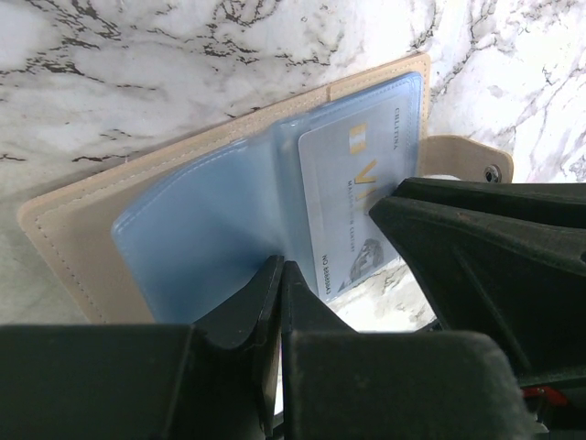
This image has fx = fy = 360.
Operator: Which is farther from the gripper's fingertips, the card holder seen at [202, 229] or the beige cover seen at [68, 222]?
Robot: beige cover
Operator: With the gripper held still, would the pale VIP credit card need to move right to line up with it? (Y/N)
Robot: N
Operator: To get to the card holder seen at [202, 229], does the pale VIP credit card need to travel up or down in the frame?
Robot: down
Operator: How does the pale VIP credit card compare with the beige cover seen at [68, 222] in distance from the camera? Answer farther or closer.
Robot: farther
